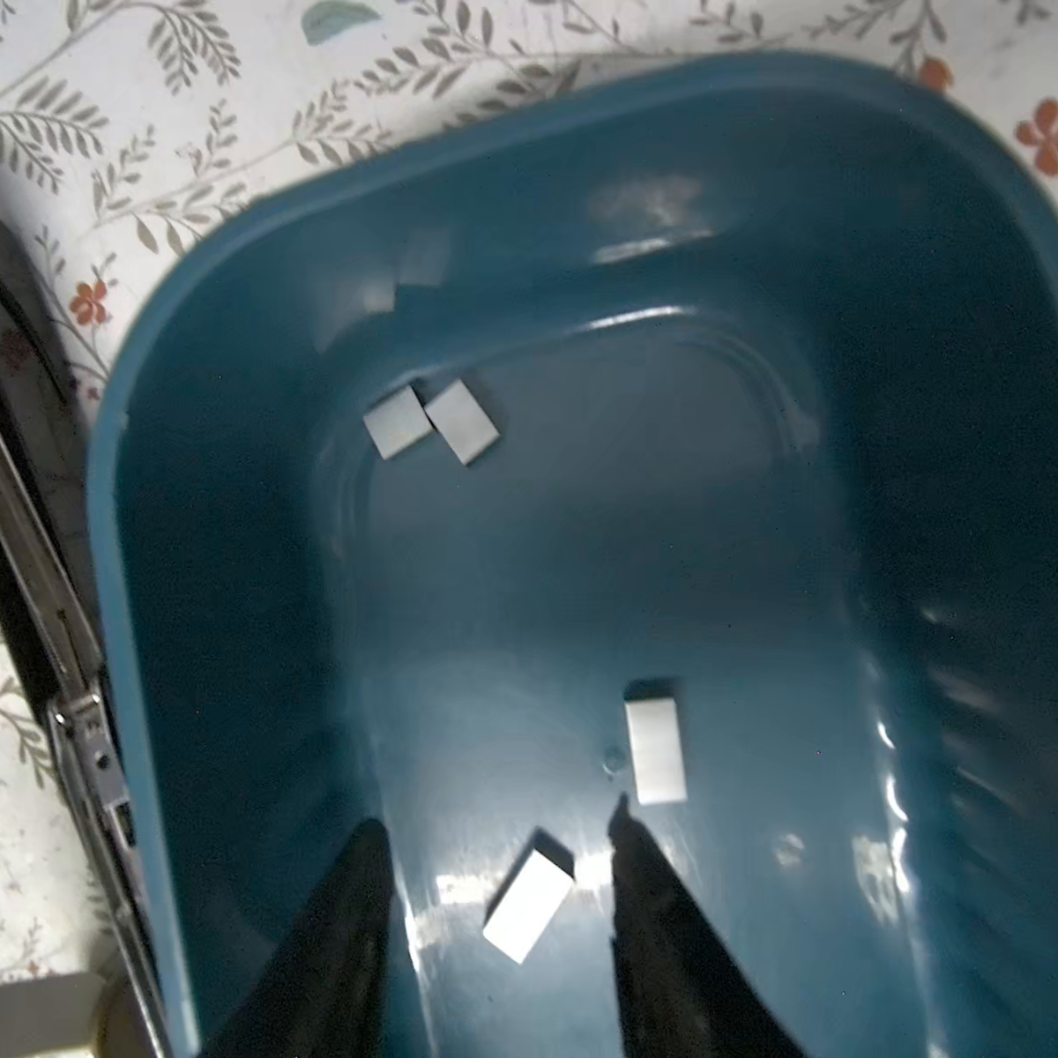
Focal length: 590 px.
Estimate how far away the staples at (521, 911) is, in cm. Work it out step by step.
True size ≈ 2.6 cm
Edges: (497, 947), (556, 863)
Size in pixels = √((556 - 497)² + (947 - 863)²) = 103 px
Depth = focal length · true size / size in pixels = 590 · 2.6 / 103 = 14.9 cm
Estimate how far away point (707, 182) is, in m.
0.111
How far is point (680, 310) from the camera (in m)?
0.150
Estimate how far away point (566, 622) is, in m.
0.156
